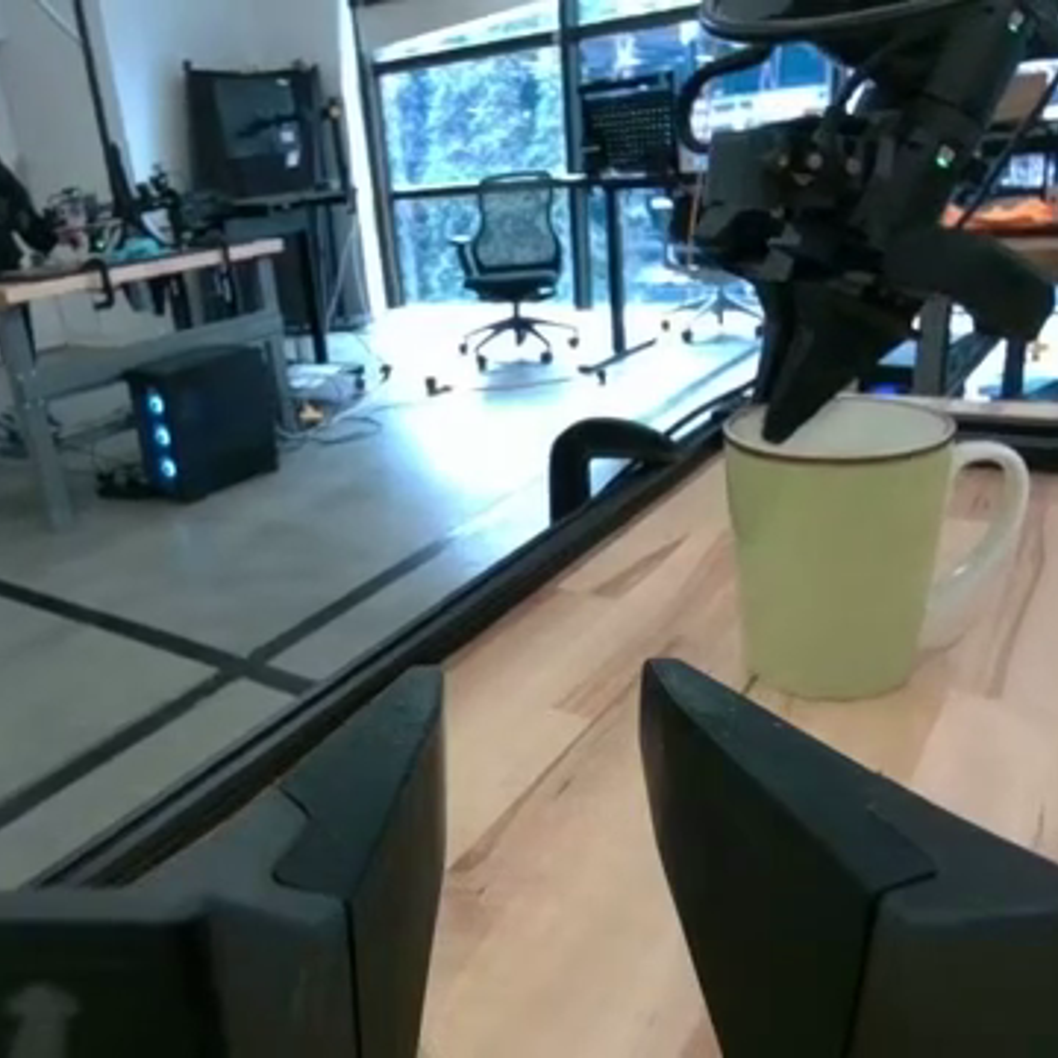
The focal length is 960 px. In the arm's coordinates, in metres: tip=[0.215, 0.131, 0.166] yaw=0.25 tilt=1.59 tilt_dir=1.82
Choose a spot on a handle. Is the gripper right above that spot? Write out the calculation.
Handle: at (947, 612)
Going straight down, the gripper lands: below the image
Error right in the image ≈ 0.222 m
Error up in the image ≈ 0.333 m
Image right, in the arm's axes = (cos(yaw), sin(yaw)) = (cos(0.25), sin(0.25)) = (0.969, 0.247)
Image up, in the arm's axes = (-sin(yaw), cos(yaw)) = (-0.247, 0.969)
Move = error right × image right + error up × image up = 0.222 × (0.969, 0.247) + 0.333 × (-0.247, 0.969) = (0.133, 0.378) m
New position = tip + move = (0.215, 0.131) + (0.133, 0.378) = (0.348, 0.509) m
Length of the move = √(0.133² + 0.378²) = 0.401 m
Lined up (within 0.02 m)? 0.401 ≥ 0.02, so no
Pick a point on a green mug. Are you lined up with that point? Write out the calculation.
Green mug: at (836, 495)
Going straight down, the gripper lands: below the image
Error right in the image ≈ 0.145 m
Error up in the image ≈ 0.284 m
Image right, in the arm's axes = (cos(yaw), sin(yaw)) = (cos(0.25), sin(0.25)) = (0.969, 0.247)
Image up, in the arm's axes = (-sin(yaw), cos(yaw)) = (-0.247, 0.969)
Move = error right × image right + error up × image up = 0.145 × (0.969, 0.247) + 0.284 × (-0.247, 0.969) = (0.070, 0.311) m
New position = tip + move = (0.215, 0.131) + (0.070, 0.311) = (0.285, 0.442) m
Length of the move = √(0.070² + 0.311²) = 0.319 m
Lined up (within 0.02 m)? 0.319 ≥ 0.02, so no
